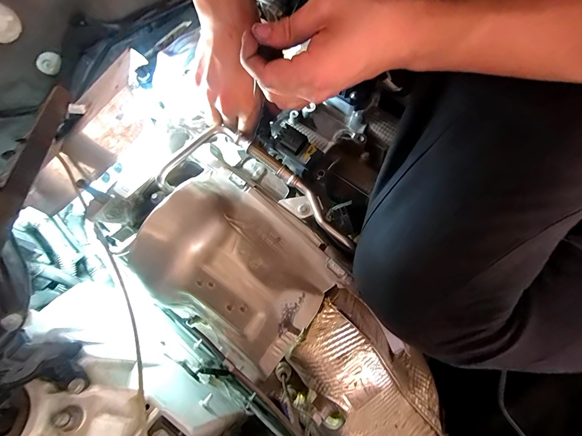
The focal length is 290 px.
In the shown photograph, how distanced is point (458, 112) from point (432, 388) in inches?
13.13

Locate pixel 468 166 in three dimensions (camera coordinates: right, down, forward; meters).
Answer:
(0.139, -0.041, 0.230)

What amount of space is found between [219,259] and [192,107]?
269 mm

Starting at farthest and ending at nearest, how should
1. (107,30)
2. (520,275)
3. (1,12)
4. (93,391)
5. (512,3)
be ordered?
(107,30), (1,12), (93,391), (520,275), (512,3)

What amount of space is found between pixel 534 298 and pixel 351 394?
0.20 meters

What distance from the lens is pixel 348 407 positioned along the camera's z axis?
1.058 feet

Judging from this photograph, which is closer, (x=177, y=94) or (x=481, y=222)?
(x=481, y=222)

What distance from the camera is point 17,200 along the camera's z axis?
0.27m

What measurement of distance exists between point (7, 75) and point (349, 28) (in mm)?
542

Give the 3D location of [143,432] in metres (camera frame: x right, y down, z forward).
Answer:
(-0.162, 0.235, 0.322)

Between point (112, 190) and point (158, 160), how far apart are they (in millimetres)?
63

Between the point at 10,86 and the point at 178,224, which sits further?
the point at 10,86

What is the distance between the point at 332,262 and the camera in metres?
0.31

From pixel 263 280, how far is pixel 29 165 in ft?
0.86

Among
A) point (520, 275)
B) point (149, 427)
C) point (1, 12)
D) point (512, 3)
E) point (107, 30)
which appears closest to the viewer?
point (512, 3)

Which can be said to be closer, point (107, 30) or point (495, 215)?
point (495, 215)

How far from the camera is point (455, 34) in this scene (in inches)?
7.99

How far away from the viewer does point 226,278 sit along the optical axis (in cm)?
30.6

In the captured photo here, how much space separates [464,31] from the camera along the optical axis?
0.20 meters

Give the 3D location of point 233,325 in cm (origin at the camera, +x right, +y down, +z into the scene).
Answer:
(-6.0, 11.2, 30.4)

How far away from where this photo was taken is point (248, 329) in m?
0.30

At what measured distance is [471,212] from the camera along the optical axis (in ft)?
0.72

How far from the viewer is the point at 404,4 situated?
8.16 inches
